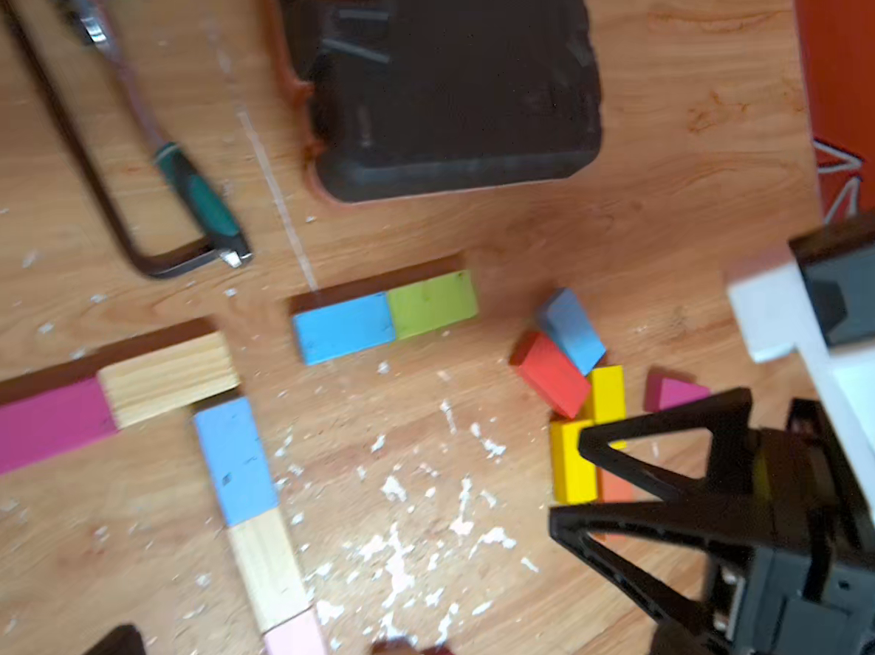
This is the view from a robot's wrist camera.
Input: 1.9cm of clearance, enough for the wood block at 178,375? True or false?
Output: false
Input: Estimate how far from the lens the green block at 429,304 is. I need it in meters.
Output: 0.313m
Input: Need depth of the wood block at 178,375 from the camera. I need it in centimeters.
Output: 25.4cm
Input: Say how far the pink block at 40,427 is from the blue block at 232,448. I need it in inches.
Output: 3.4in
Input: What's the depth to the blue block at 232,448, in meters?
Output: 0.264m
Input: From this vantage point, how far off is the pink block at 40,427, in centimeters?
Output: 22.9cm
